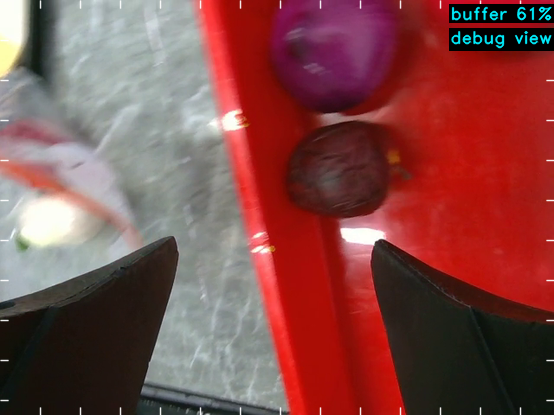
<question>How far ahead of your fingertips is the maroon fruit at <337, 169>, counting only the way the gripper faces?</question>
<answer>2.3 inches</answer>
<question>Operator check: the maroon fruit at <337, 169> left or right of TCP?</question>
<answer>Right</answer>
